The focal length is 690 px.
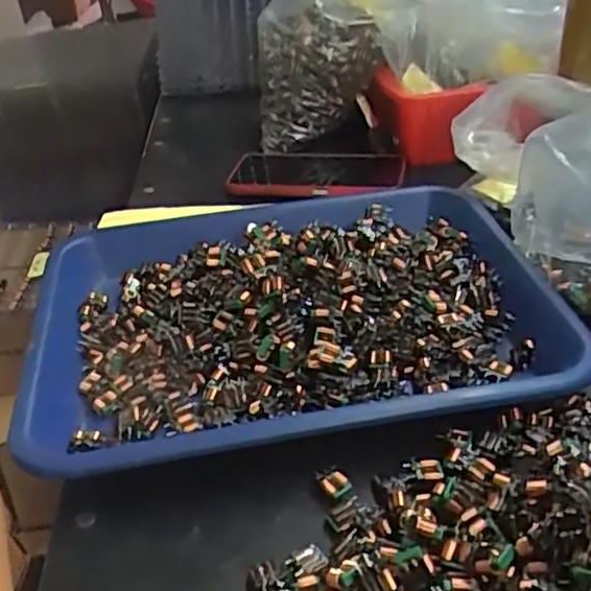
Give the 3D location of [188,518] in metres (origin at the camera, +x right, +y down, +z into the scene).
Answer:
(-0.056, 0.117, 0.360)

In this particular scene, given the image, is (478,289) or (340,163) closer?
(478,289)

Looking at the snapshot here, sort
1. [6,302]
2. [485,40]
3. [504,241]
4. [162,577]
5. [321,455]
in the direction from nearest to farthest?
1. [162,577]
2. [321,455]
3. [504,241]
4. [485,40]
5. [6,302]

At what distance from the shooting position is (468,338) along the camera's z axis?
1.441 ft

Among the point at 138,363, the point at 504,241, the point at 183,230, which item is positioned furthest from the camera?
the point at 183,230

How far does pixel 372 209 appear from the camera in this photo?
1.824 ft

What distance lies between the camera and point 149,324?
46.8 cm

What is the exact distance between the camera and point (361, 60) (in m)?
0.701

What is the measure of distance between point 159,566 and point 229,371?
12.6 cm

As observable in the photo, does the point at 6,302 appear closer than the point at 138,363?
No

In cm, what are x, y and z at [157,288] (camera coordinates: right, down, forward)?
(-10.0, -0.5, 49.5)

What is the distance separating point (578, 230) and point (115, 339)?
1.072ft

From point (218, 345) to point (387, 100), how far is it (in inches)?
13.96

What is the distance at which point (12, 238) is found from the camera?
1022mm

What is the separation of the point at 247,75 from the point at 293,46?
24.2 centimetres

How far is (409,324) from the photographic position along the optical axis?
0.432 meters

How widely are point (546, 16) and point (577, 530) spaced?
1.842 ft

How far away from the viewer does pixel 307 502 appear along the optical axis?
0.365 meters

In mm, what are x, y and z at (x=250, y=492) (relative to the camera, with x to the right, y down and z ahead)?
(-25, 107, 371)

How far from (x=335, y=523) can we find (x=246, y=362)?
0.118 m

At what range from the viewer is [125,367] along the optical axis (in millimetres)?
440

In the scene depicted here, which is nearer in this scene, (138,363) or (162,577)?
(162,577)

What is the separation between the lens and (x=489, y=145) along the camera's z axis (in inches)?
22.35
